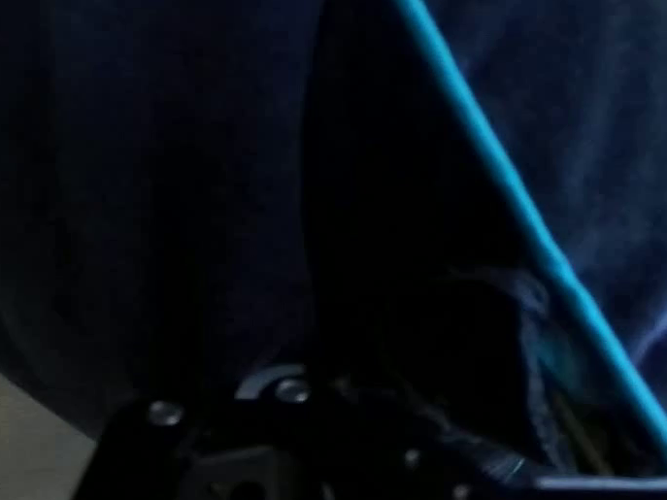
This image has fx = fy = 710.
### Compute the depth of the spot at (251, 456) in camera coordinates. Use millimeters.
114 millimeters

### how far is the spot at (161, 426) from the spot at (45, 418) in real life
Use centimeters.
144.2 centimeters

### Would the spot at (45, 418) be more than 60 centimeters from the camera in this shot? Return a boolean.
True

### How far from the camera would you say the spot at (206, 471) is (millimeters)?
110 millimeters

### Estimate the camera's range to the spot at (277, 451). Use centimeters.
11.2 centimeters

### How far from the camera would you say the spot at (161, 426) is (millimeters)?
107 millimeters

